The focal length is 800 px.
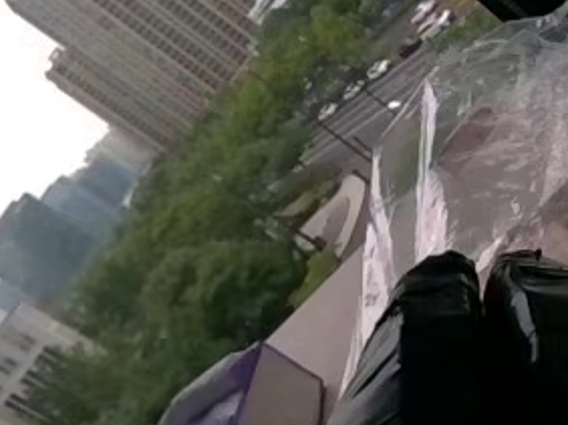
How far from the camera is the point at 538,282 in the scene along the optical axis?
0.252 ft

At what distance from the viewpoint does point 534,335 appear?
0.219 ft

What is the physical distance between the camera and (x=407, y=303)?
0.254 feet

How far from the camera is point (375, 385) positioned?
69 mm

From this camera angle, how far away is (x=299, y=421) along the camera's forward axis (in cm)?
51.5
